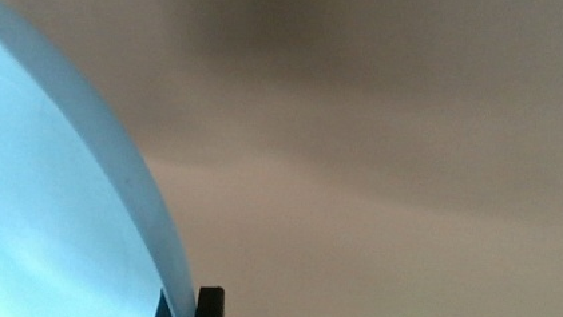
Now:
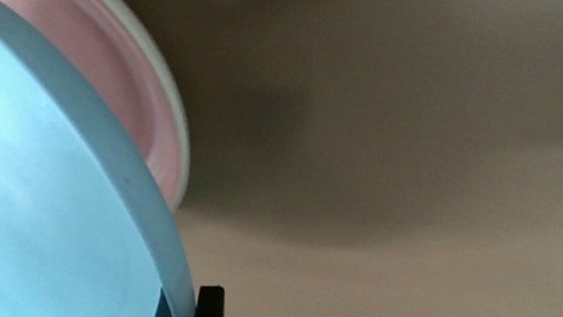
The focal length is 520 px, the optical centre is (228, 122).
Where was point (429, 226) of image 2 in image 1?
hidden
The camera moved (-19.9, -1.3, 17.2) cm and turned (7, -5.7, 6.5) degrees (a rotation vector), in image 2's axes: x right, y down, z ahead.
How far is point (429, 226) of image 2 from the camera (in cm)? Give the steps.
Match in image 1: hidden, so can't triangulate
Estimated depth ≈ 24.9 cm
